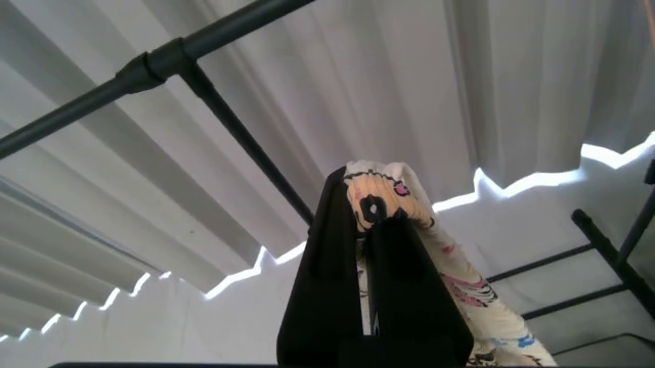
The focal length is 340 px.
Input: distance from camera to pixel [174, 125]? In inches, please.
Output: around 38.3 in
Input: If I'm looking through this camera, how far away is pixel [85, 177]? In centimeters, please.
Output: around 105.1 cm
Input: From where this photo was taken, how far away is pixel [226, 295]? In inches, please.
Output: around 58.2 in
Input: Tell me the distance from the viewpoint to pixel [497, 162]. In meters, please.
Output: around 1.209 m
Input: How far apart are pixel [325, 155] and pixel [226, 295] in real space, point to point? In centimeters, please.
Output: around 80.5 cm
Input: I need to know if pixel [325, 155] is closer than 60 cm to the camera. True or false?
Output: false
